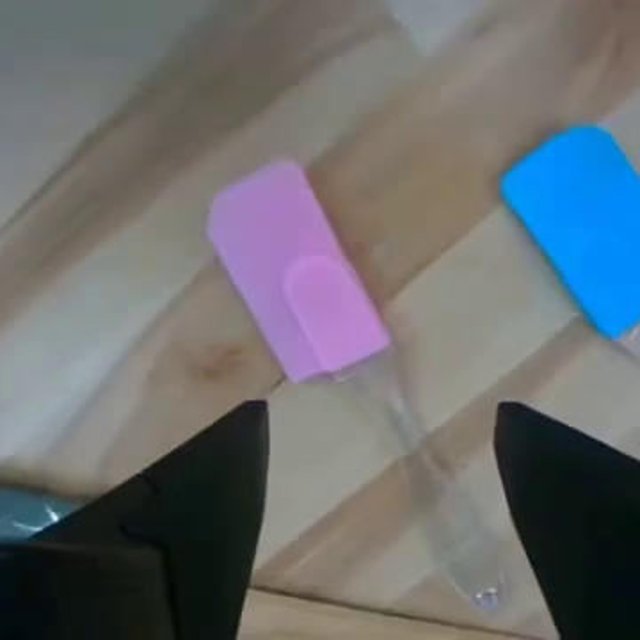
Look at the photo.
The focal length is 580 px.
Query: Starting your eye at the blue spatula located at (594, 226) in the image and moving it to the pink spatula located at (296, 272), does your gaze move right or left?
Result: left
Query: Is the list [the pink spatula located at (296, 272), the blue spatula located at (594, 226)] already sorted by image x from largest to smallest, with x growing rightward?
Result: no
